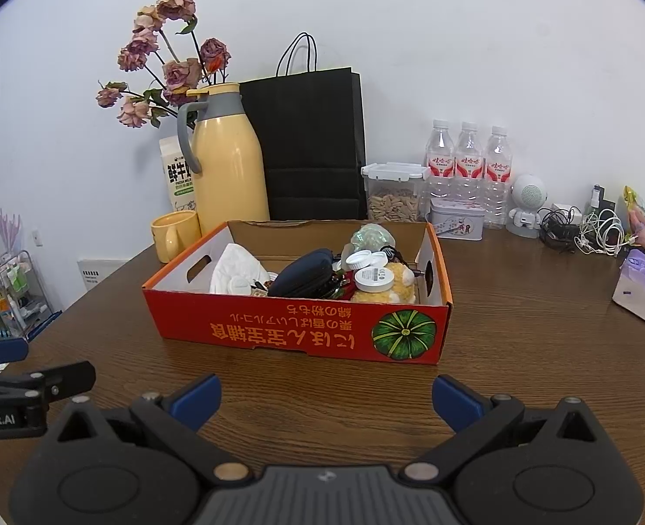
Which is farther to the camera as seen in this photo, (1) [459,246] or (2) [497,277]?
(1) [459,246]

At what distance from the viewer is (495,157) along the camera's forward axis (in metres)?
0.58

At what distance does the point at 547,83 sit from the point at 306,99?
0.53 m

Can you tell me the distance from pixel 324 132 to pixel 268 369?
46.1cm

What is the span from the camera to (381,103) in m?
0.64

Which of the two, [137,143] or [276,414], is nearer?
[276,414]

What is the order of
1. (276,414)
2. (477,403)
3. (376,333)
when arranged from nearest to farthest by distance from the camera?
(477,403), (276,414), (376,333)

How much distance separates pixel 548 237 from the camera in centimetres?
57.6

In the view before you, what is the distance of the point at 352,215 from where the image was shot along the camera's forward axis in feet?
2.11

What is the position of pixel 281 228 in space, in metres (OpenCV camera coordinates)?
(-0.064, -0.055, 0.507)

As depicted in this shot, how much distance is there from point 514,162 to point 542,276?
0.30 metres

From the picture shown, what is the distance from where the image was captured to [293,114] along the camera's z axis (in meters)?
0.60

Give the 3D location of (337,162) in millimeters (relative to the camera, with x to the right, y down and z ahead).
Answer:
(29, -195, 607)

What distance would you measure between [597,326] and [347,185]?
19.63 inches

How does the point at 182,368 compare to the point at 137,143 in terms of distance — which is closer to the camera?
the point at 182,368

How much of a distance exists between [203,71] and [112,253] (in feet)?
2.69

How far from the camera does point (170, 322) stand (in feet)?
1.11

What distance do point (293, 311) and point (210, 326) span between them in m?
0.10

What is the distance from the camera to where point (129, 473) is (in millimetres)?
44

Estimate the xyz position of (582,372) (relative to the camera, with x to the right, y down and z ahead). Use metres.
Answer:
(0.278, 0.107, 0.248)

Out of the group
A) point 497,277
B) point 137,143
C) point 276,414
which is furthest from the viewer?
point 137,143

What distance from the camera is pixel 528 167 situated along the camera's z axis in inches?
23.53

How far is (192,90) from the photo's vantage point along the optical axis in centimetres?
46.0
